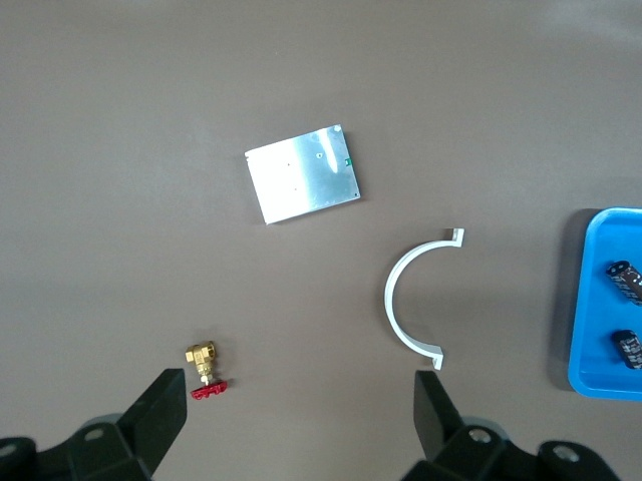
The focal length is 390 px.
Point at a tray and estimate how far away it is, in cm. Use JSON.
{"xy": [598, 373], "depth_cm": 55.6}
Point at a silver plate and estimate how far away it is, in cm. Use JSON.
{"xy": [302, 174], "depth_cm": 50.7}
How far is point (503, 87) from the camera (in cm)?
52.4
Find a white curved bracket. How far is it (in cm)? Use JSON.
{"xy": [426, 350], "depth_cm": 54.2}
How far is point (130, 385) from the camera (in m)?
0.59
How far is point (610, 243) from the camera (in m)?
0.54
